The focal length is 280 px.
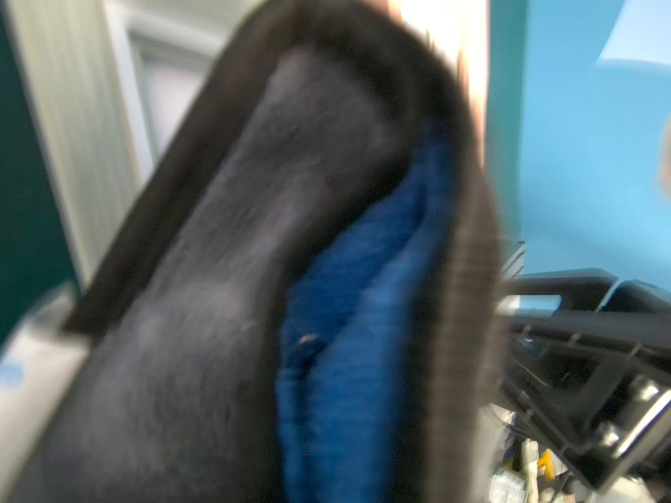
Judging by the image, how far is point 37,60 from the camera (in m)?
0.073

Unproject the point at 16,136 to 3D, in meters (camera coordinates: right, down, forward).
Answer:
(-0.079, -0.027, 0.073)

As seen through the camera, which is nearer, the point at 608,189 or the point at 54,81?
the point at 54,81

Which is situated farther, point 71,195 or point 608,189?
point 608,189

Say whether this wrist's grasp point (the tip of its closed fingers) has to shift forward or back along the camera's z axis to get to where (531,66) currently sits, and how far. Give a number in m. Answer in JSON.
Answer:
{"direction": "forward", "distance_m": 0.271}

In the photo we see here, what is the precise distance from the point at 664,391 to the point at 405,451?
0.336ft

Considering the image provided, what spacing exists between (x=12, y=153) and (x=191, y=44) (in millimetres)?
54

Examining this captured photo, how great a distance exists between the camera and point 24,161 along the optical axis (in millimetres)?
74

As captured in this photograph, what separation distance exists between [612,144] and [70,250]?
0.519m

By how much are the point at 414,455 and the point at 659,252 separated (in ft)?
1.673

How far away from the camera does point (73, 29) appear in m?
0.075

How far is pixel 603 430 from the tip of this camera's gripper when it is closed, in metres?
0.103

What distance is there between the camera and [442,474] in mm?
59

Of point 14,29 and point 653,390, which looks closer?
point 14,29

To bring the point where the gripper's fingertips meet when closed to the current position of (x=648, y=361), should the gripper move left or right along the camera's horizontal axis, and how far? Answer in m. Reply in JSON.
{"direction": "right", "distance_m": 0.106}

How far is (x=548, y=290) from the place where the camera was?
154 millimetres

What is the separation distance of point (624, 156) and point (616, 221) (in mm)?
80

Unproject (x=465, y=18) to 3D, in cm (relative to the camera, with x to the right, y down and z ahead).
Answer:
(10.2, -17.1, 22.3)

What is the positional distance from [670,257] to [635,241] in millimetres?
41

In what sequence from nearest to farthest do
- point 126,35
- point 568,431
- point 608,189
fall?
point 126,35, point 568,431, point 608,189

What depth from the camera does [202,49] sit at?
0.090 m

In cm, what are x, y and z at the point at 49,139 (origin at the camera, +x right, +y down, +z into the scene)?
(-7.5, -2.7, 7.7)

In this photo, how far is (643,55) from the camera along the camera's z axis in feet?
1.029

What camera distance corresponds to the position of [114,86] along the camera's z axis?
82mm

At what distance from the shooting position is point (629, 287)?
0.459ft

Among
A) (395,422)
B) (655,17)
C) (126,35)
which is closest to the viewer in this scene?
(395,422)

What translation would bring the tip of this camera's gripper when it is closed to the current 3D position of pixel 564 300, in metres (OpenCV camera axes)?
(0.124, -0.027, 0.057)
